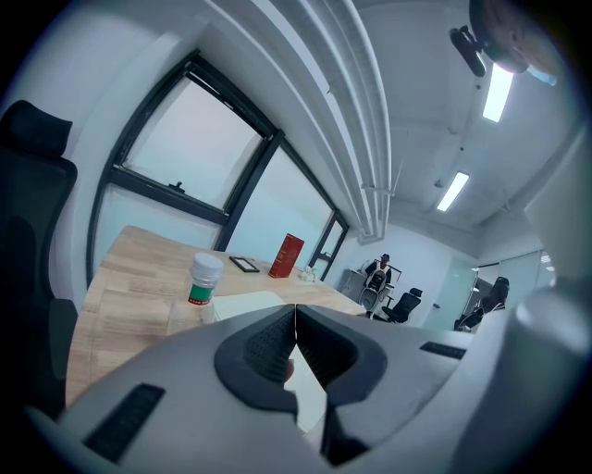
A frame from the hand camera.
Going by depth from the camera, is the spot at 326,118 the nearer one relative to the spot at 417,224?
Yes.

Could you work out the distance between the spot at 209,208 and the spot at 402,165, in meters? Leave out the unit.
3.07

How far is the spot at 209,208 from me, looking through this camera, in meters? Leave out the unit.
0.91

